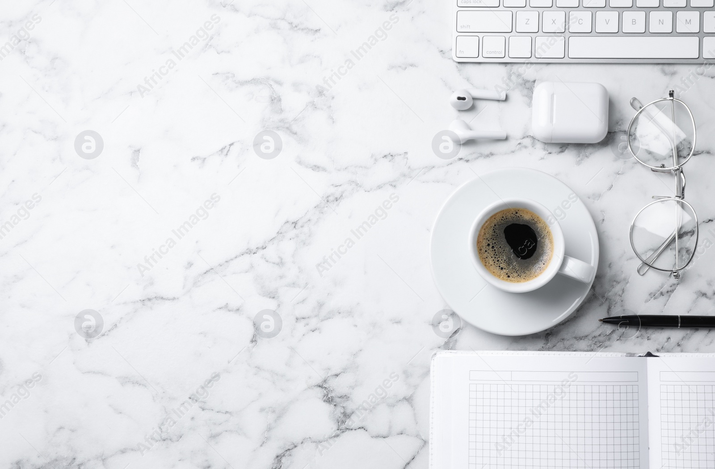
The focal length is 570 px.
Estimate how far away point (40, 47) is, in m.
0.441
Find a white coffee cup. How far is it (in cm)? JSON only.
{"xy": [556, 257], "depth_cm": 36.9}
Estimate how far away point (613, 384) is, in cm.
38.4
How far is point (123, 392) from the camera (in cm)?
42.7
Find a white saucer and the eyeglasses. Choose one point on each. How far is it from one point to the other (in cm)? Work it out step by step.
White saucer: pixel (488, 296), depth ≈ 39.7 cm
Eyeglasses: pixel (665, 213), depth ≈ 40.8 cm
Difference in the image plane ≈ 14.2 cm
Depth difference = 40.8 - 39.7 = 1.1 cm
Total distance = √(difference in the image plane² + depth difference²) = √(14.2² + 1.1²) = 14.2 cm
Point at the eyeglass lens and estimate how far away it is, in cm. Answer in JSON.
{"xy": [665, 234], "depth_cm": 40.7}
